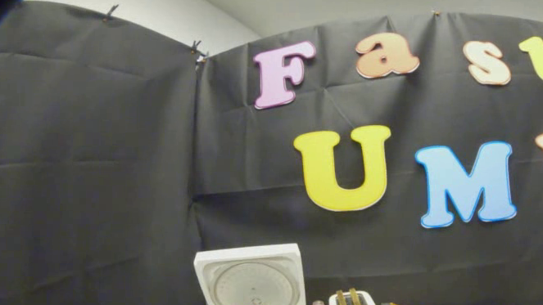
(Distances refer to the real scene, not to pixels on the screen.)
Operator: How far from pixel column 299, row 42 is pixel column 424, row 233? Roughly is fine.
Robot: 1125 mm
Operator: Of pixel column 299, row 42 and pixel column 443, row 17, which has the smaller depth?
Robot: Pixel column 443, row 17
Operator: How far back from the lens is pixel column 213, row 59? Roughly is fine.
Robot: 1486 mm
